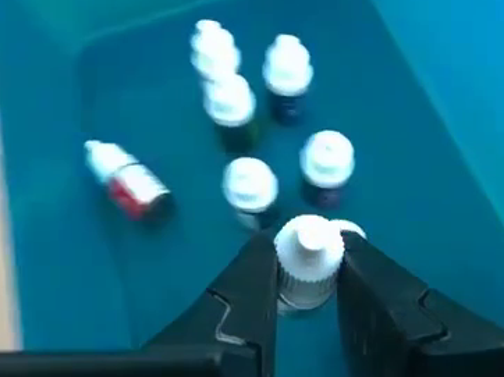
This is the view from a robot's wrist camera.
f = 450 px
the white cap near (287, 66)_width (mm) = 20
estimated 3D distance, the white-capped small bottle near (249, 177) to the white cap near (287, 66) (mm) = 51
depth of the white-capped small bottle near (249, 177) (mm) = 163
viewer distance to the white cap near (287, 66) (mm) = 182
